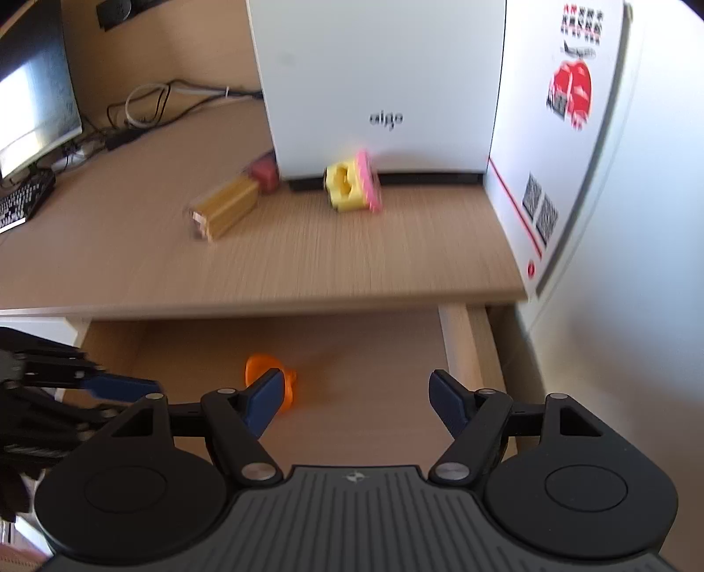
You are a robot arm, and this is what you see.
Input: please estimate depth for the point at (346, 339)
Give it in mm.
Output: Approximately 341 millimeters
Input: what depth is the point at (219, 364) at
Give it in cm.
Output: Approximately 32.7 centimeters
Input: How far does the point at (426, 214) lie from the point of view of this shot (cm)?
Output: Approximately 28.0 centimeters
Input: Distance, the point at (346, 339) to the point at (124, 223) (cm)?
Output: Approximately 30.3 centimeters
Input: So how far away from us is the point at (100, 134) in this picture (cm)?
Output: Approximately 56.2 centimeters
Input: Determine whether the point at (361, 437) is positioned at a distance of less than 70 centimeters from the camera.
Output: Yes
